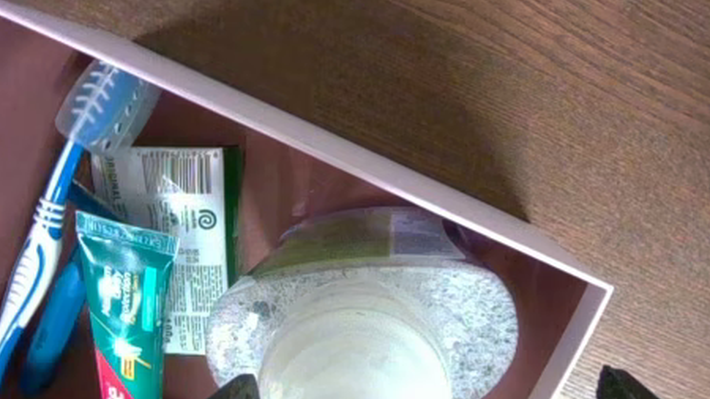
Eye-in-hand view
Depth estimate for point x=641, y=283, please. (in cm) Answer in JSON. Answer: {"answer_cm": 22.2}
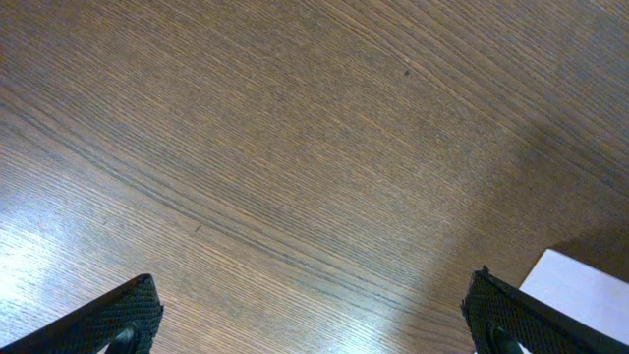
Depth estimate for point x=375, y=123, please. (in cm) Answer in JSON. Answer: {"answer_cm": 22.2}
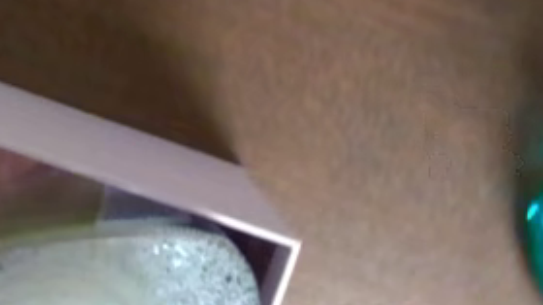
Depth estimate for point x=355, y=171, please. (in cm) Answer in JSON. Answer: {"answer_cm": 24.2}
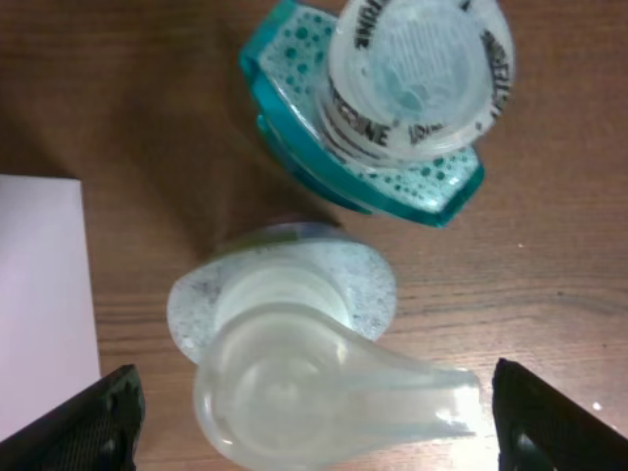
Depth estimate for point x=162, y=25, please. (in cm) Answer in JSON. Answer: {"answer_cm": 22.8}
